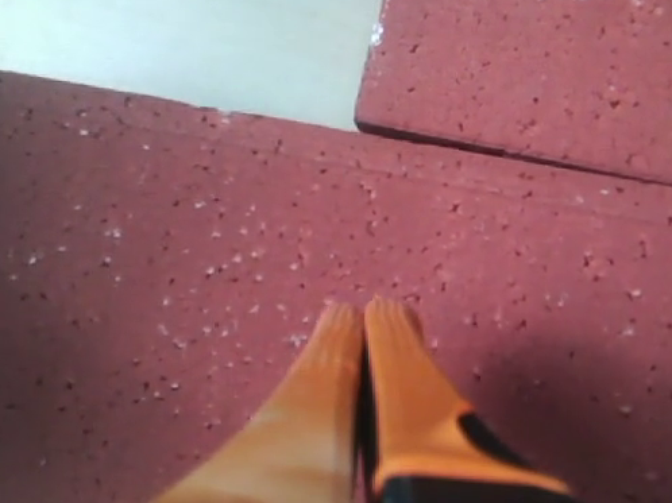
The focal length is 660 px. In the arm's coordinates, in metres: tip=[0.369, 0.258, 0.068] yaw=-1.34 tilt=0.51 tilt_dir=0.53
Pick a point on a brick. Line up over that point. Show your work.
Brick: at (143, 264)
Where the gripper would land: (389, 332)
Offset right in the image ~ -0.060 m
Offset up in the image ~ 0.015 m
Image right, in the arm's axes = (cos(yaw), sin(yaw)) = (cos(-1.34), sin(-1.34)) = (0.229, -0.973)
Image up, in the arm's axes = (-sin(yaw), cos(yaw)) = (0.973, 0.229)
Move = offset right * image right + offset up * image up = -0.060 * (0.229, -0.973) + 0.015 * (0.973, 0.229) = (0.001, 0.062) m
Goal = tip + move = (0.369, 0.258) + (0.001, 0.062) = (0.370, 0.320) m
Length of the move = sqrt(0.001**2 + 0.062**2) = 0.062 m
Lined up before moving (within 0.02 m)? 0.062 >= 0.02, so no
